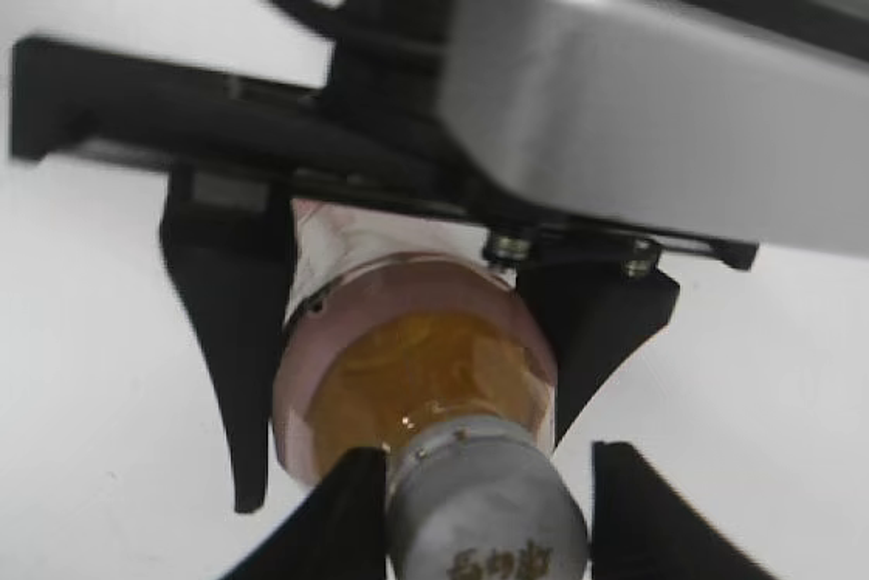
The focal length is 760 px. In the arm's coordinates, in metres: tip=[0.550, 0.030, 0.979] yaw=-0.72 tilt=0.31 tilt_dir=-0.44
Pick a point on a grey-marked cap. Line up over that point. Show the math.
Grey-marked cap: at (488, 551)
Spot straight below the gripper: (491, 503)
Gap right in the picture ~ -0.005 m
Gap up in the picture ~ 0.003 m
Picture right, in the arm's axes = (cos(yaw), sin(yaw)) = (cos(-0.72), sin(-0.72)) = (0.752, -0.659)
Picture up, in the arm's axes = (-sin(yaw), cos(yaw)) = (0.659, 0.752)
Move = gap right * picture right + gap up * picture up = -0.005 * (0.752, -0.659) + 0.003 * (0.659, 0.752) = (-0.002, 0.006) m
New position = tip + move = (0.550, 0.030) + (-0.002, 0.006) = (0.548, 0.036) m
Length of the move = sqrt((-0.002)**2 + 0.006**2) = 0.006 m
Lined up before moving (within 0.02 m)? 0.006 < 0.02, so yes
